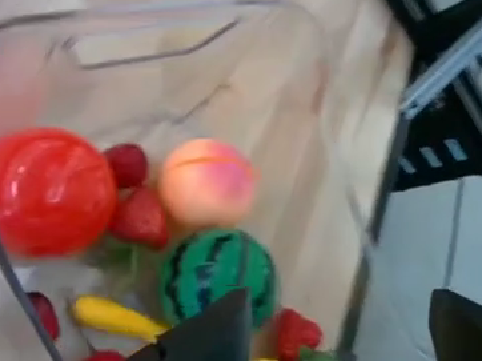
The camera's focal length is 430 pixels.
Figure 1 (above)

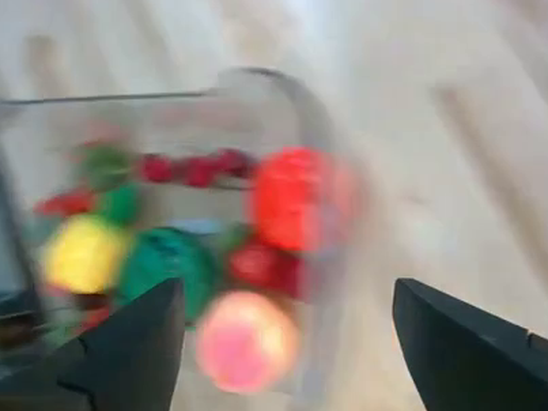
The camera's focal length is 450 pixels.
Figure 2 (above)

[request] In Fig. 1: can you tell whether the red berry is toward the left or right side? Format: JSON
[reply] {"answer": "left"}
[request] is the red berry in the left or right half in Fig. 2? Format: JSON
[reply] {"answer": "left"}
